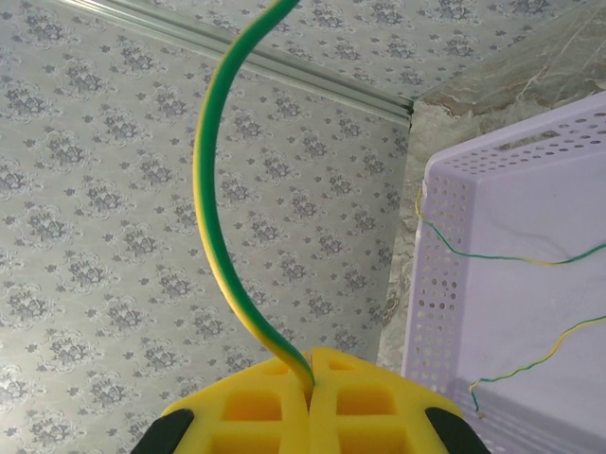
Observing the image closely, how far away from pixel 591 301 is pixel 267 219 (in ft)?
1.526

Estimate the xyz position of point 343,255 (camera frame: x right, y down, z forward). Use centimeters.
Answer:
(7.4, 5.4, 70.6)

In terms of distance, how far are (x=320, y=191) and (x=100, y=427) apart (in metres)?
0.520

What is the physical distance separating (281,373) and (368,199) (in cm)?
67.2

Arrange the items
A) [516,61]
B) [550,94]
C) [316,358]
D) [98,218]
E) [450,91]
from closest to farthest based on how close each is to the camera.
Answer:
[316,358], [550,94], [516,61], [98,218], [450,91]

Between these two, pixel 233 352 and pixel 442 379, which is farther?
pixel 233 352

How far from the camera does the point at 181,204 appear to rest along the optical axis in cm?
60.5

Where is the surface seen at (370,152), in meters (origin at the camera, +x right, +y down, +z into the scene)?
(0.132, -0.149, 0.737)

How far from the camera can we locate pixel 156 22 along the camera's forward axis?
58.4 cm

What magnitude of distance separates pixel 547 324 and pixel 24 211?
68.5 centimetres

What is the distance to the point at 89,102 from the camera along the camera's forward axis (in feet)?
1.852

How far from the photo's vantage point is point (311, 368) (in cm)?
7.9

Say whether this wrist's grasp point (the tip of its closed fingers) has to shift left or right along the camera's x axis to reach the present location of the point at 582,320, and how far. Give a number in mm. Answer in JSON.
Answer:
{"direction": "right", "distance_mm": 264}

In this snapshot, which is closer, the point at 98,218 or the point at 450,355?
the point at 450,355

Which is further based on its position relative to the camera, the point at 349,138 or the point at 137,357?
the point at 349,138

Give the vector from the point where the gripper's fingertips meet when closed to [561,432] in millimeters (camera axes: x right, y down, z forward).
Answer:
(243, 160, 255)

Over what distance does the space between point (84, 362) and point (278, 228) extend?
0.365 metres

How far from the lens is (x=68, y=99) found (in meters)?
0.554

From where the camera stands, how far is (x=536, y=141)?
385 mm

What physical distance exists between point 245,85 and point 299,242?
0.968 feet

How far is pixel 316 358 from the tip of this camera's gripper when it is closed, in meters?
0.011

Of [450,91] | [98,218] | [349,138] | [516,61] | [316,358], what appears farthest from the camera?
[349,138]

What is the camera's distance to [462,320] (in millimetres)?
483

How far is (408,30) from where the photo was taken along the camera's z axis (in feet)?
1.743

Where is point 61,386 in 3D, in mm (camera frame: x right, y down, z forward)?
(-356, 233, 535)

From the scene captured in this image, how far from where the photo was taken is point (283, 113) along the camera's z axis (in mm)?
674

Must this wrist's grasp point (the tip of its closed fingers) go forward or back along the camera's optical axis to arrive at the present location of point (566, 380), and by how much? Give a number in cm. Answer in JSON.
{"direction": "forward", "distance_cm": 25.9}
